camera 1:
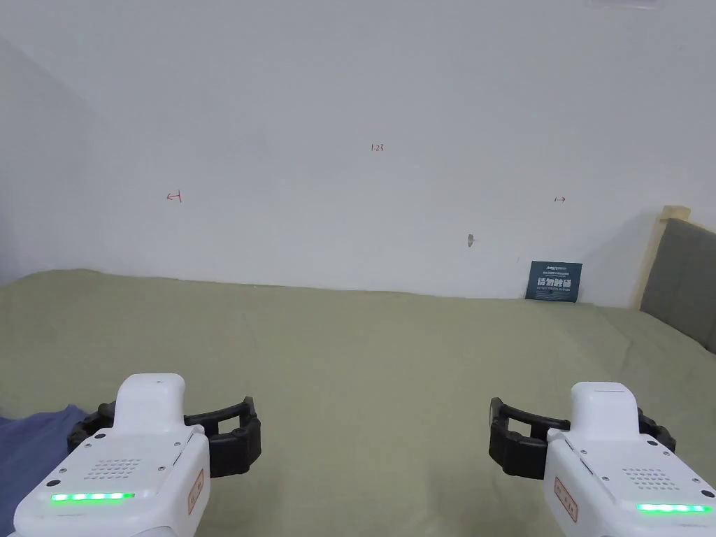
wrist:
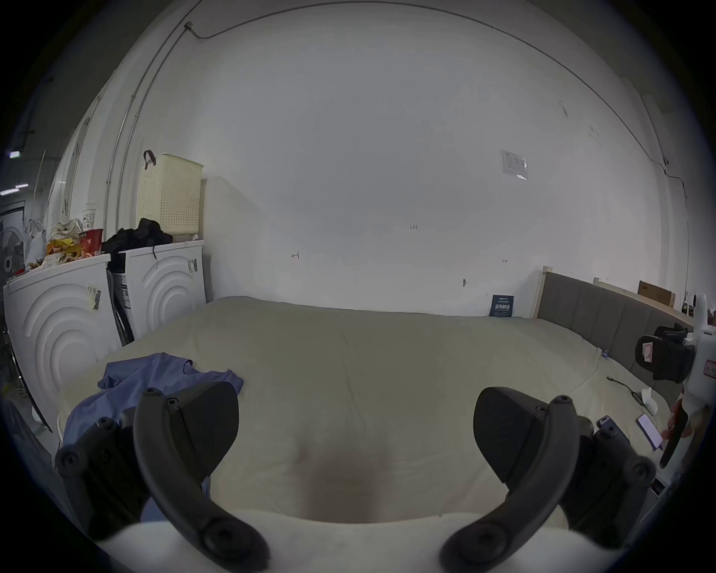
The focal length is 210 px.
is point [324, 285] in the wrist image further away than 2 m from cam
no

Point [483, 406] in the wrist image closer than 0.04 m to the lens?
no

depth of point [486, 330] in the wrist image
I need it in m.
About 0.88 m from the camera.

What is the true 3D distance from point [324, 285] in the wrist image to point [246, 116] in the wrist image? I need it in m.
roughly 1.26 m

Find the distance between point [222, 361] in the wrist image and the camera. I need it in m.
That's 0.52 m.

